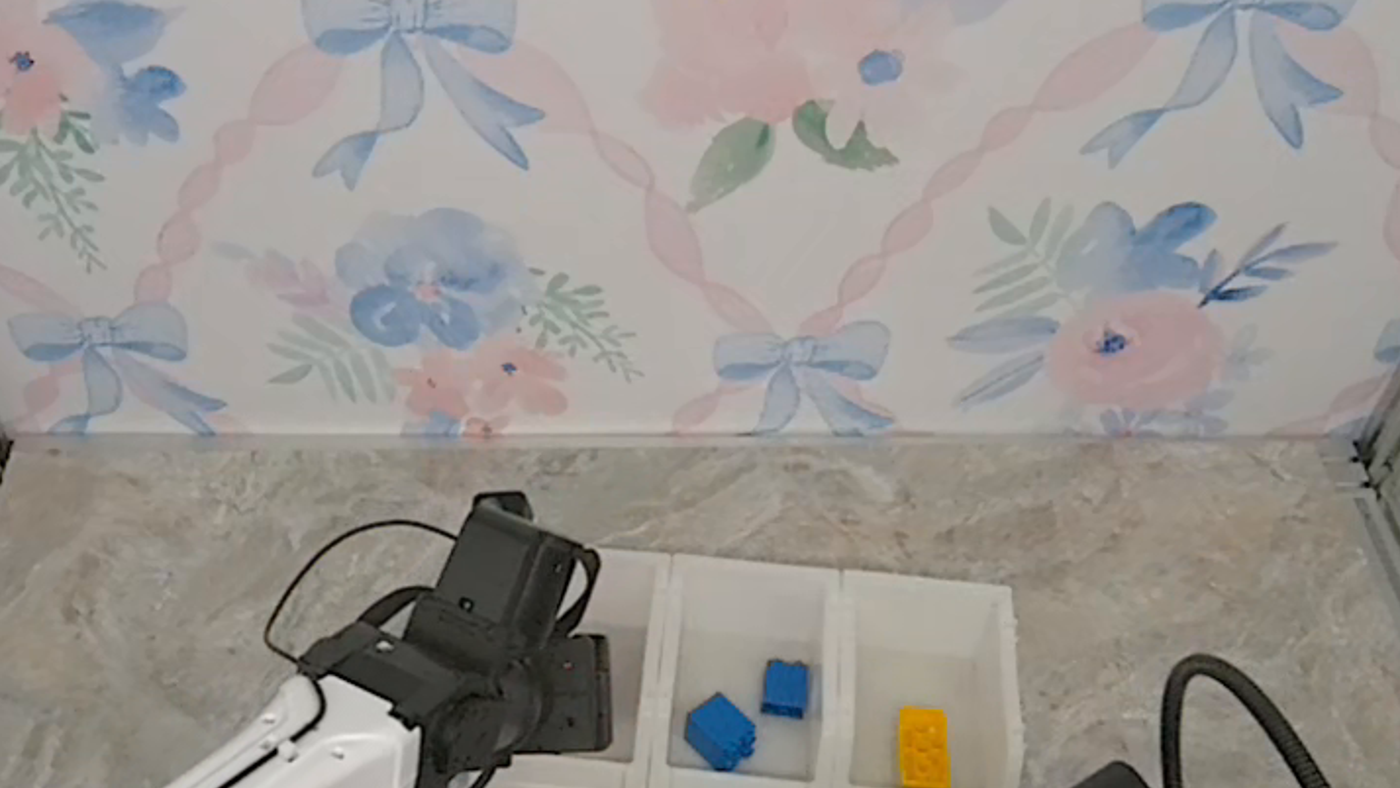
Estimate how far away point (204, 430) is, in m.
1.26
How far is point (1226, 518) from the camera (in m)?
1.19
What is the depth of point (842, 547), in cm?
117.0
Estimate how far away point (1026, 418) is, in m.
1.25
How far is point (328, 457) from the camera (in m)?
1.22
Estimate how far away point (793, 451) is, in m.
1.24
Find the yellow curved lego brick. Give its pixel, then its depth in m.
(926, 741), 1.027 m
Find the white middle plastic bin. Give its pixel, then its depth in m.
(750, 653), 1.088 m
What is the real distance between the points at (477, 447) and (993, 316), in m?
0.44
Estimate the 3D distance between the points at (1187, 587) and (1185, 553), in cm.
3.7
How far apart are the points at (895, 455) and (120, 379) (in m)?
0.65
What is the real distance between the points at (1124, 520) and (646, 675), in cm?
45.8
